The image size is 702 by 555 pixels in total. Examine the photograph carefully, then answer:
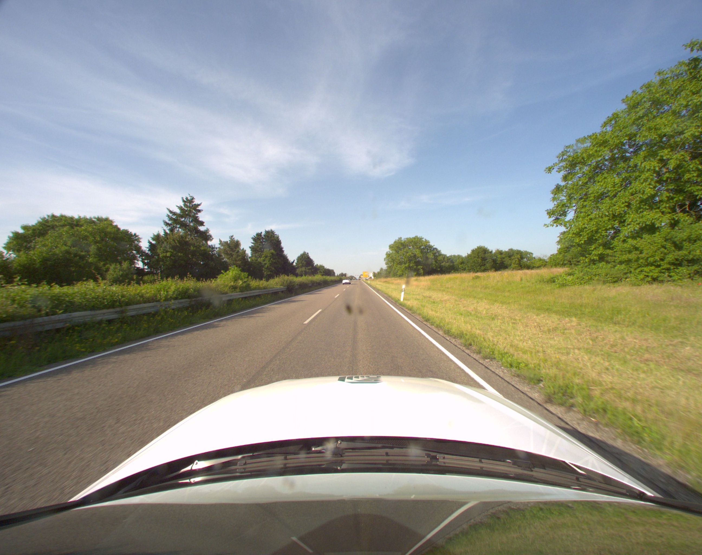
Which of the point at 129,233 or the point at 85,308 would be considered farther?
the point at 129,233

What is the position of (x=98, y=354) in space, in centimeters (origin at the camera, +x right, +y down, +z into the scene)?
(-540, 162, 551)

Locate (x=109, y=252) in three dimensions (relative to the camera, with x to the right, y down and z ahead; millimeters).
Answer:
(-32004, -2927, 34042)

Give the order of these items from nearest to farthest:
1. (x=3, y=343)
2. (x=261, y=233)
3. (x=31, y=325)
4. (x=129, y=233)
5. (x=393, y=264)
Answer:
(x=3, y=343) < (x=31, y=325) < (x=129, y=233) < (x=393, y=264) < (x=261, y=233)

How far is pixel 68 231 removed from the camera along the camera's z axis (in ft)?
101

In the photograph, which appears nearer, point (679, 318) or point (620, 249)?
point (679, 318)

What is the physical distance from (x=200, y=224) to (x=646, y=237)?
52863 millimetres

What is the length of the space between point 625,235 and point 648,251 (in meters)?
2.26

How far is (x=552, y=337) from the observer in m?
6.58

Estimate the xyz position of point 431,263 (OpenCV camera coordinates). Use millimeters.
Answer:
(17250, -2709, 59584)

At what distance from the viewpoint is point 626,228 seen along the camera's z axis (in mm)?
13417

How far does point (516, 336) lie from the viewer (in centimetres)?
614

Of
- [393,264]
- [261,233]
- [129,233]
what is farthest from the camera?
[261,233]

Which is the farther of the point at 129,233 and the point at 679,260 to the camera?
the point at 129,233

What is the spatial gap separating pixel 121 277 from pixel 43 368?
3194 cm

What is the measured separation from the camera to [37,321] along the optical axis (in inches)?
214

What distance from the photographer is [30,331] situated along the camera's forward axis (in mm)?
5253

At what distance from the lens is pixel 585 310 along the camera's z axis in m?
8.82

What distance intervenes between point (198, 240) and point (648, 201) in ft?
171

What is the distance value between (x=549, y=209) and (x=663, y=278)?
7.59m

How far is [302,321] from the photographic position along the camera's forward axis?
9.32 metres

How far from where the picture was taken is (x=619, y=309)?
8.14 m

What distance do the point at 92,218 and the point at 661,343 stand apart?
53.8 m
